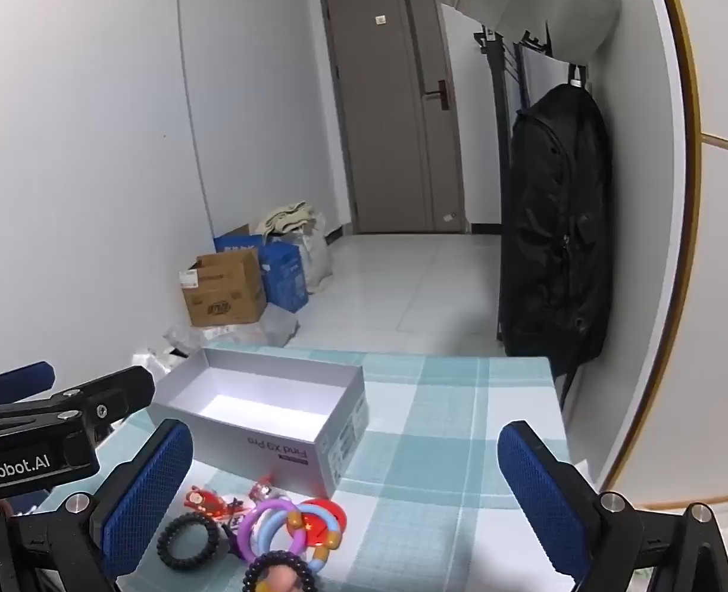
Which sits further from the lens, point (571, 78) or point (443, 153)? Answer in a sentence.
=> Point (443, 153) is farther.
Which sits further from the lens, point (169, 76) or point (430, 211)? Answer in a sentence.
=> Point (430, 211) is farther.
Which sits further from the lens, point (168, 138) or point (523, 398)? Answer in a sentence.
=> Point (168, 138) is farther.
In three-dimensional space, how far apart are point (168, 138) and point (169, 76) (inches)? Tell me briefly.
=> Close to 10.3 inches.
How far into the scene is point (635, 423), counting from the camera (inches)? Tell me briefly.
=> About 14.0 inches.
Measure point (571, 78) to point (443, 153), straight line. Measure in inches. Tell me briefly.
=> Around 78.2 inches.
